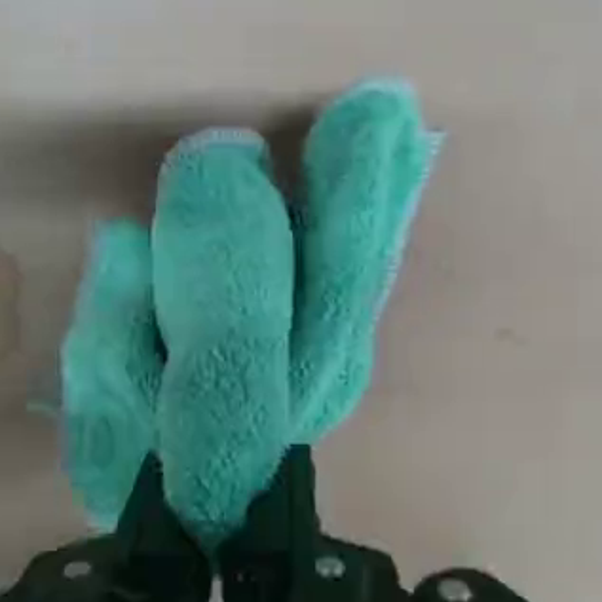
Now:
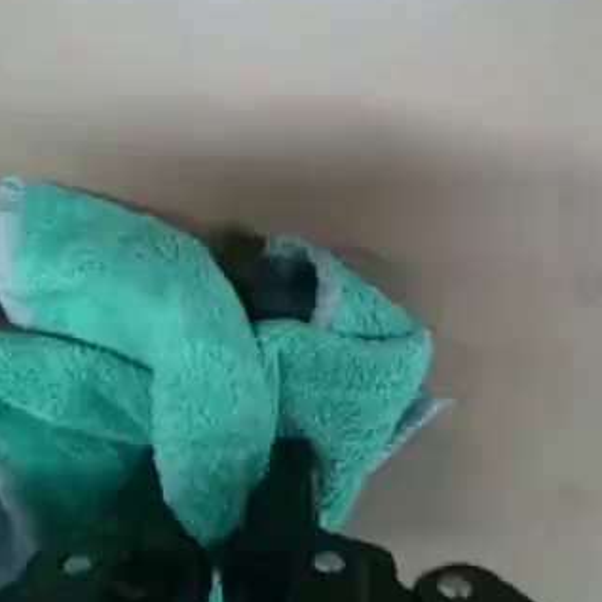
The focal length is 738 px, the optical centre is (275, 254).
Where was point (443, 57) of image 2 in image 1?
[322, 15]
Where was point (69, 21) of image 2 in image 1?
[75, 37]
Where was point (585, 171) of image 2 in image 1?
[421, 69]
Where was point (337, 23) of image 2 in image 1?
[252, 6]
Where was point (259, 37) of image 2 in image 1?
[204, 24]
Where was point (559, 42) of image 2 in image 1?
out of view
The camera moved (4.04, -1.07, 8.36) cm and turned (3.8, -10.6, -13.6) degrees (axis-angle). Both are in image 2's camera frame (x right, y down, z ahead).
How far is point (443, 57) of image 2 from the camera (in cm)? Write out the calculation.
Same point in image 1: (322, 15)
Lens distortion: small
With the camera's turn undone = (322, 15) rotated by (-3.8, 10.6, 13.6) degrees = (510, 94)
Disparity in x = 510 − 443 = 67 px
Pixels from centre = 510 − 275 = 235 px
Depth = (focal length × move right − pixels from centre × move ahead) / disparity = (738 × 4.04 − 235 × 8.36) / 67 = (2981.52 − 1964.6) / 67 = 1016.92 / 67 = 15.2 cm
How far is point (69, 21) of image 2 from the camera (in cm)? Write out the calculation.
Same point in image 1: (75, 37)
Lens distortion: small
With the camera's turn undone = (75, 37) rotated by (-3.8, 10.6, 13.6) degrees = (265, 71)
Disparity in x = 265 − 69 = 196 px
Pixels from centre = 265 − 275 = -10 px
Depth = (focal length × move right − pixels from centre × move ahead) / disparity = (738 × 4.04 − (-10) × 8.36) / 196 = (2981.52 − (-83.6)) / 196 = 3065.12 / 196 = 15.6 cm
